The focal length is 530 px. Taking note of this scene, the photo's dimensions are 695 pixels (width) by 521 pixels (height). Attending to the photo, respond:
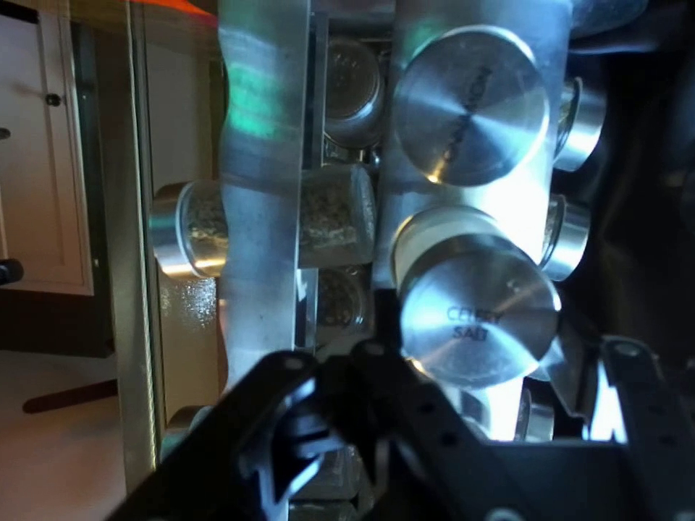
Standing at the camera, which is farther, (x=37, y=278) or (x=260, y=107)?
(x=37, y=278)

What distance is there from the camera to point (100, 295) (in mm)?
3312

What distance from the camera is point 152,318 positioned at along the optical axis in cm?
88.0

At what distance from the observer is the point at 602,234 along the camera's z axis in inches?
14.66

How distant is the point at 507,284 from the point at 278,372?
68 millimetres

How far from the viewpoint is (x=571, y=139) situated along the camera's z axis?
25.3cm

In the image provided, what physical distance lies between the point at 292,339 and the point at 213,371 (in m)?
0.698

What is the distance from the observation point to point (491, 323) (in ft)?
0.482

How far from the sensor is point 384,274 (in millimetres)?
216

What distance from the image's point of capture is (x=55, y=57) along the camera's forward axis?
3.131 meters

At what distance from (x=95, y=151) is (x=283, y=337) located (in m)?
3.359

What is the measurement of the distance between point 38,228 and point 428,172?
3.702 m

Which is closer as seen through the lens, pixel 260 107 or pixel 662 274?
pixel 260 107

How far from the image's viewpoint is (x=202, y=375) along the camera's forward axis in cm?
87.6

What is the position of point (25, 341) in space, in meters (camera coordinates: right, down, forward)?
(-2.029, 0.511, 3.451)

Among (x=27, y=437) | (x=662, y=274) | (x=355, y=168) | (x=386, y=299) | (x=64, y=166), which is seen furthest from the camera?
(x=64, y=166)

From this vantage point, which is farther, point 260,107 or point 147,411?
point 147,411

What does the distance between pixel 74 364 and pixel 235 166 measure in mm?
3449

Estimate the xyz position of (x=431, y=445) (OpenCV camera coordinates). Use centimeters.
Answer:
(1.4, 3.0, 8.5)

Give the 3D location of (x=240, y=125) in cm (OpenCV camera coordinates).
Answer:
(-4.1, -5.2, 20.5)

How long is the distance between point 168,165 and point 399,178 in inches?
26.78

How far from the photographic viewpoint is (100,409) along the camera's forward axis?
2.670 metres

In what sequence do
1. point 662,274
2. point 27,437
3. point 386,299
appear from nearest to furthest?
point 386,299, point 662,274, point 27,437
